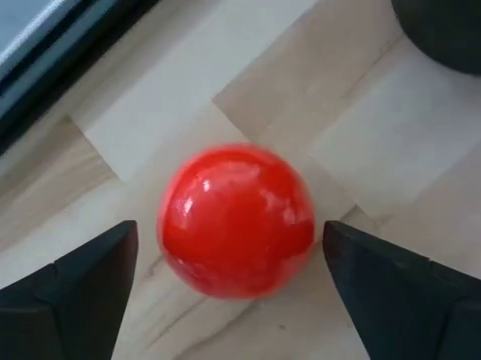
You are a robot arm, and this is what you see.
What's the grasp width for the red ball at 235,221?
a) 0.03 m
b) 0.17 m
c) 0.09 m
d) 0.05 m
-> d)
